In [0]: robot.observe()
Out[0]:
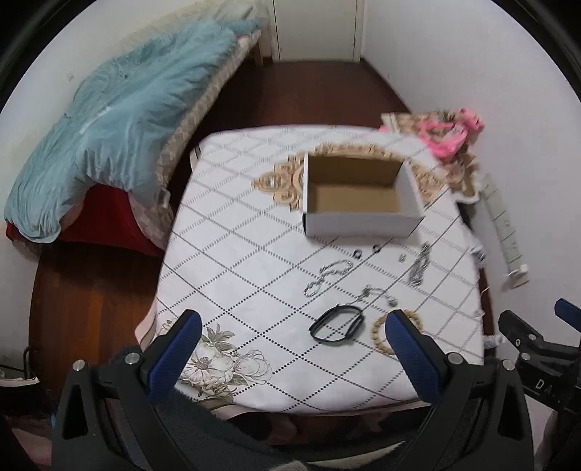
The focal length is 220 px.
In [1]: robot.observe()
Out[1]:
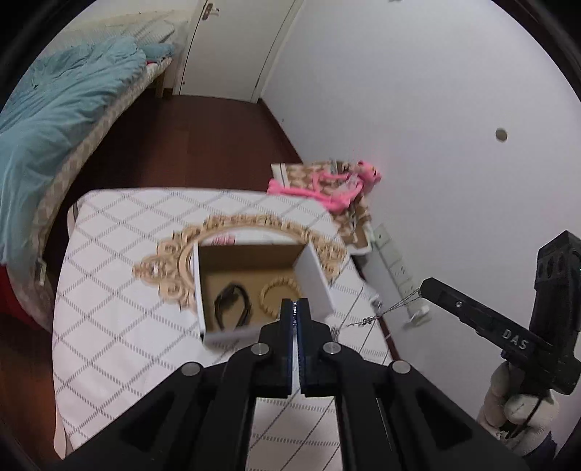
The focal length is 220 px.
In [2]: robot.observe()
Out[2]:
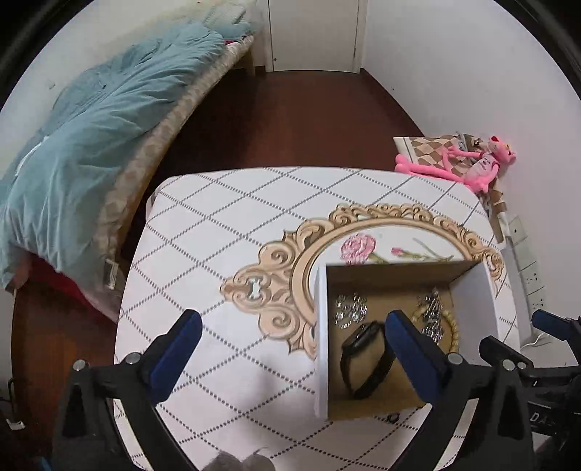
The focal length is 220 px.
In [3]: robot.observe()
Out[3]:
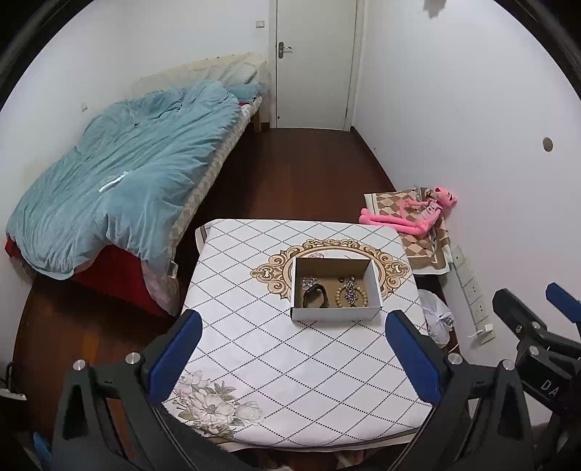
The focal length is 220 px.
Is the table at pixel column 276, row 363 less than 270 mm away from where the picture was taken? no
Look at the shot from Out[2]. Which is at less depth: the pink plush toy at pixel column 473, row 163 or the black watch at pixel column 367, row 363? black watch
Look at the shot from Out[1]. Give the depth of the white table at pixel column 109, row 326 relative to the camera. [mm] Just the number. 215
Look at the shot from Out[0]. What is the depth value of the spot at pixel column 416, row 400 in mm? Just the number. 246
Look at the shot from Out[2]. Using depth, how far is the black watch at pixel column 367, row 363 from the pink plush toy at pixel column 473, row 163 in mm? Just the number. 812
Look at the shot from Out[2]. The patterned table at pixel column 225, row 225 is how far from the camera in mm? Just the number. 277
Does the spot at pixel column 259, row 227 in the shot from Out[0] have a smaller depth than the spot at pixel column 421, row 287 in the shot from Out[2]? no
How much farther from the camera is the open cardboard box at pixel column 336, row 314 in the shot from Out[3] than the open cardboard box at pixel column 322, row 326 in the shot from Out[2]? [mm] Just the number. 273
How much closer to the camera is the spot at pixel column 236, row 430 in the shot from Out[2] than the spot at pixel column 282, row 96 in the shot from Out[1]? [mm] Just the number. 1462
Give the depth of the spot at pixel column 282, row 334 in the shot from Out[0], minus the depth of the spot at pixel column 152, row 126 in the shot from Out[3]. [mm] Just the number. -810
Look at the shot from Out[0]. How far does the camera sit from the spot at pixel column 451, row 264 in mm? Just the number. 322
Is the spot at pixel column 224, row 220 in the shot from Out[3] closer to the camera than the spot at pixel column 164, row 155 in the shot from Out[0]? no
